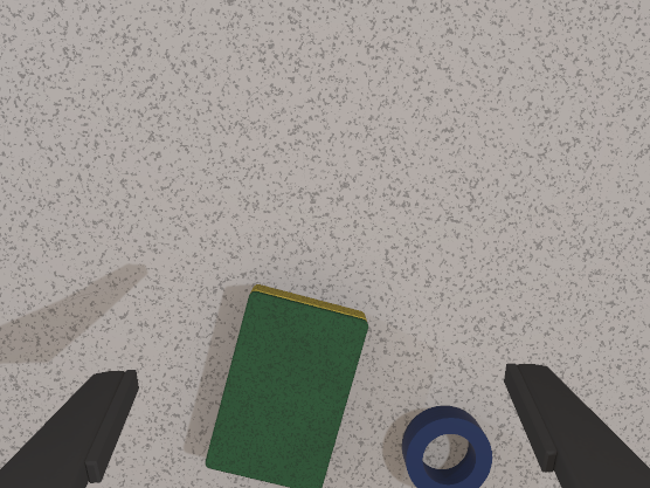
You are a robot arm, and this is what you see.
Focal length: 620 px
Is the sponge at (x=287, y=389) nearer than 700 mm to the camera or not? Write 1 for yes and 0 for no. 1
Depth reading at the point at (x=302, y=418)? Around 353 mm
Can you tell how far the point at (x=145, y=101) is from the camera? Around 355 mm
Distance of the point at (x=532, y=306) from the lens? Around 374 mm
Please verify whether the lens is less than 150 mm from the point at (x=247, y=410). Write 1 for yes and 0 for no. 0
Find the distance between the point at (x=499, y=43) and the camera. Around 354 mm
